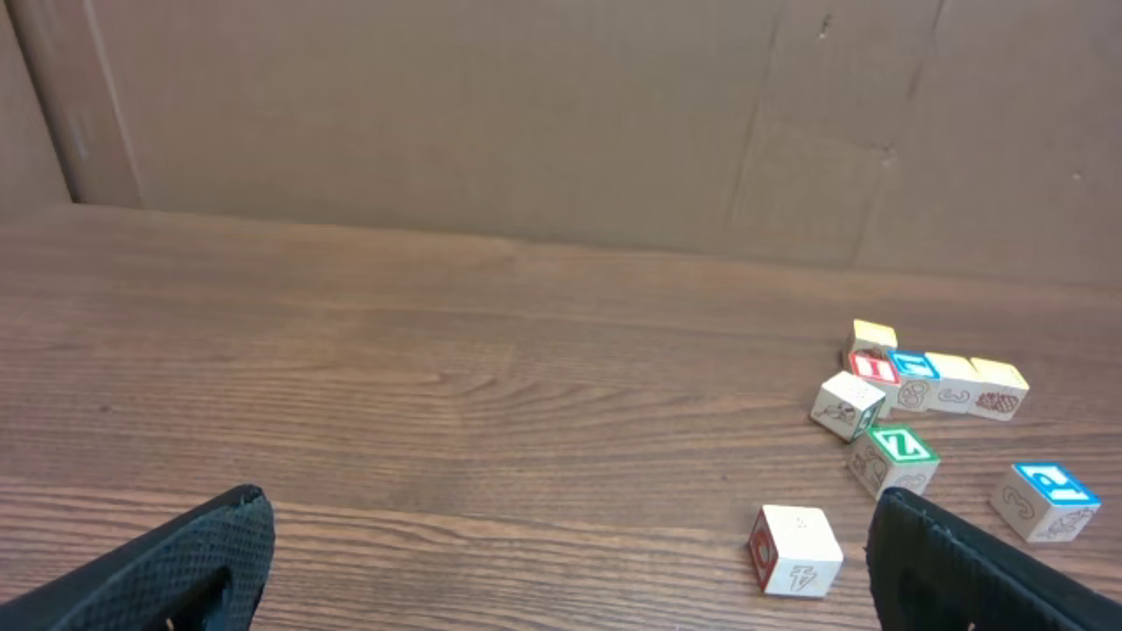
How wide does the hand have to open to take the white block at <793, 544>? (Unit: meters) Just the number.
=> 0.042
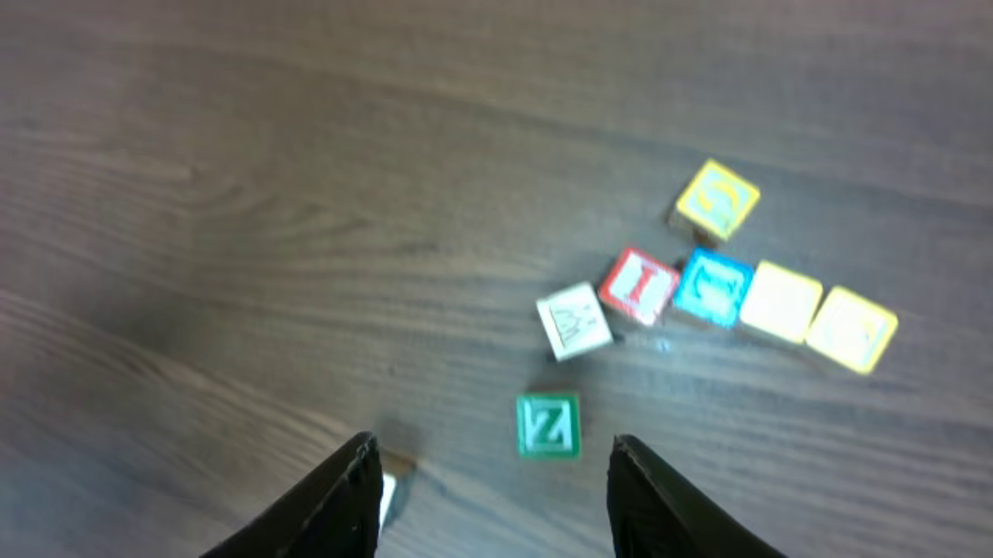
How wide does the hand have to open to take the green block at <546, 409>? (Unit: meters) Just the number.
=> 0.029
